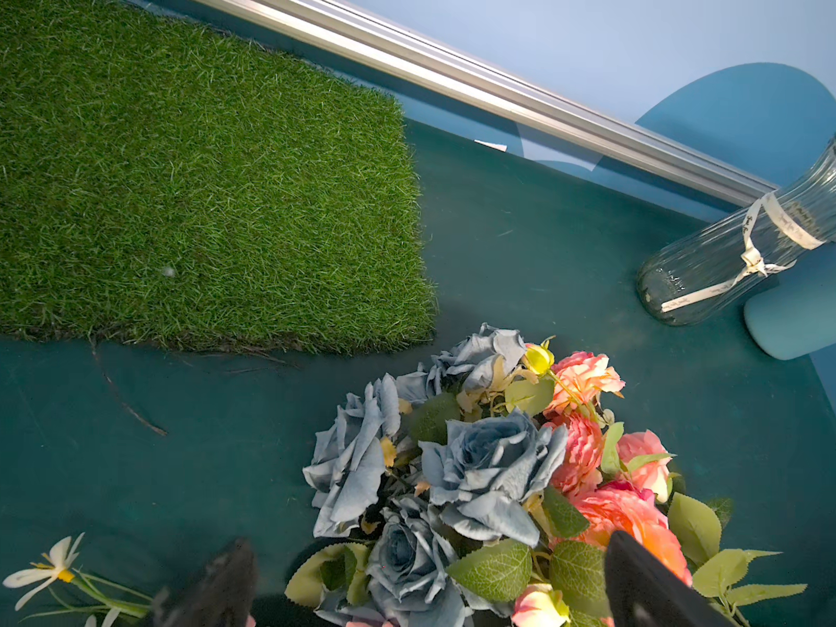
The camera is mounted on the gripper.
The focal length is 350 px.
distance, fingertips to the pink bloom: 18 centimeters
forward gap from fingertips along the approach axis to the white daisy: 6 centimeters
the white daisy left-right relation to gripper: left
